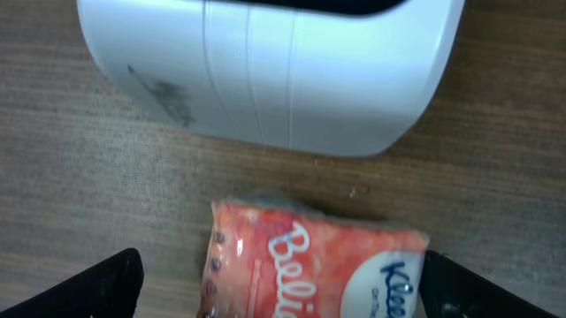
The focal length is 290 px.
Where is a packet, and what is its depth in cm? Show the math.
Position in the image: (299, 265)
Endpoints: (207, 258), (423, 258)
Span in the image = 423 - 207 = 216 px
Actual span ≈ 6.8 cm
Depth = focal length · actual span / span in the image = 290 · 6.8 / 216 = 9.1 cm
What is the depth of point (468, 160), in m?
0.119
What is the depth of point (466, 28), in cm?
12.5
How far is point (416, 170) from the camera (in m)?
0.120
